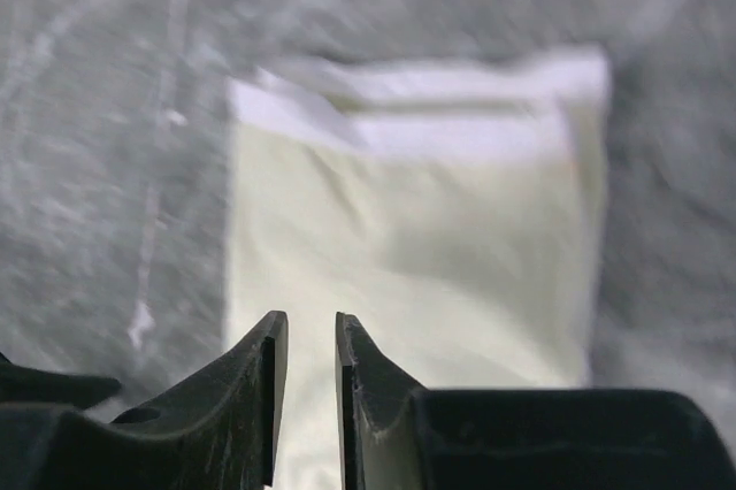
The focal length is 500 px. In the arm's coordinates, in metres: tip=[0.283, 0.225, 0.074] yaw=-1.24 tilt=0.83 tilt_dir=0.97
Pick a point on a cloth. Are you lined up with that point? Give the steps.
Cloth: pixel (418, 206)
Where the gripper would land if it went straight down: (400, 278)
Error right in the image ≈ 0.006 m
Error up in the image ≈ 0.029 m
Image right, in the arm's axes = (cos(yaw), sin(yaw)) = (cos(-1.24), sin(-1.24)) = (0.325, -0.946)
Image up, in the arm's axes = (-sin(yaw), cos(yaw)) = (0.946, 0.325)
Move = error right × image right + error up × image up = 0.006 × (0.325, -0.946) + 0.029 × (0.946, 0.325) = (0.029, 0.004) m
Target = tip + move = (0.283, 0.225) + (0.029, 0.004) = (0.312, 0.229) m
Length of the move = √(0.029² + 0.004²) = 0.029 m
Lined up (within 0.02 m)? 0.029 ≥ 0.02, so no
